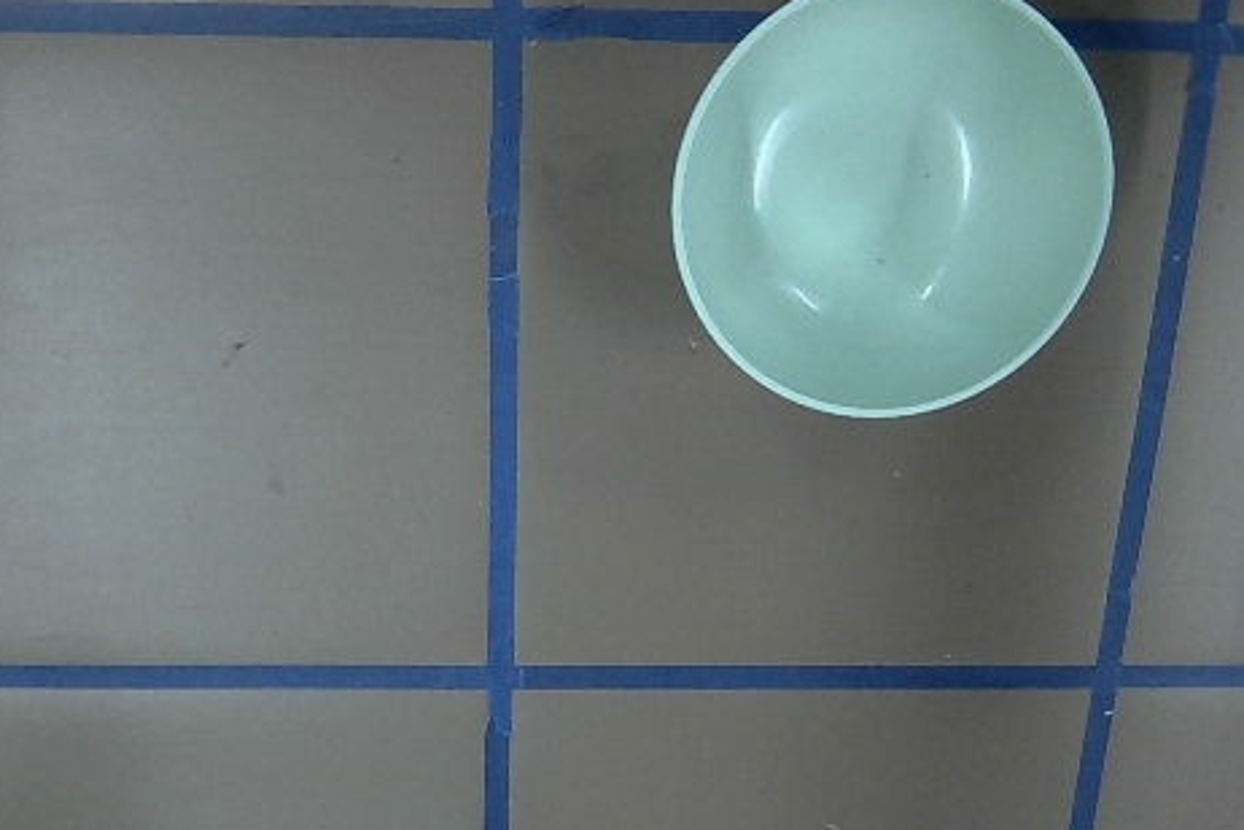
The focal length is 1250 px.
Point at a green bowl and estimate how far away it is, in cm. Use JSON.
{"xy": [895, 192], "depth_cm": 43.3}
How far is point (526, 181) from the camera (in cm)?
43.2
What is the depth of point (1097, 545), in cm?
48.0
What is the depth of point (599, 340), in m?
0.45
